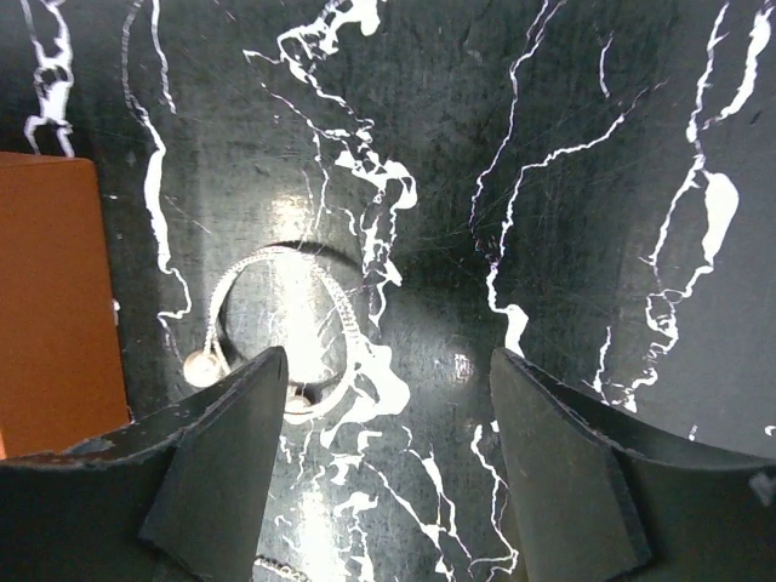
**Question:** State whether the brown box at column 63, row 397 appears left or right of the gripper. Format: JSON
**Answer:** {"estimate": "left"}

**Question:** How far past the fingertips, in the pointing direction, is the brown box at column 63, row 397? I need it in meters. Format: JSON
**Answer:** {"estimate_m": 0.009}

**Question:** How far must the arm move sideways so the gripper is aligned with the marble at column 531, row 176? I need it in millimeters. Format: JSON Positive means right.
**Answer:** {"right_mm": 47}

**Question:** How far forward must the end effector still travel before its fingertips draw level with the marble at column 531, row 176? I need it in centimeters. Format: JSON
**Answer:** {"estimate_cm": 4.7}

